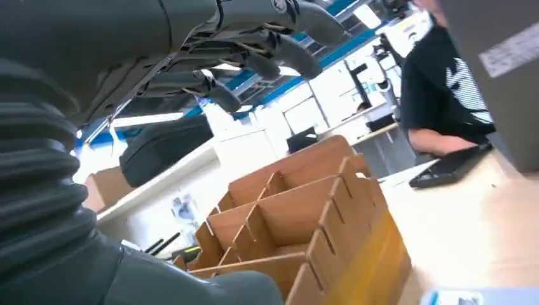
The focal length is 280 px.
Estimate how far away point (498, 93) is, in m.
0.284
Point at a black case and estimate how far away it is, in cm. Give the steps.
Pixel: (167, 140)
Edges: (150, 125), (175, 162)
Apparent span = sqrt((175 - 150)^2 + (162 - 125)^2) = 45 px
Physical span: about 11.2 cm
Depth = focal length * physical span / apparent span = 280 * 11.2 / 45 = 69.7 cm
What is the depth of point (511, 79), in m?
0.274
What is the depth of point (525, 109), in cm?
28.2
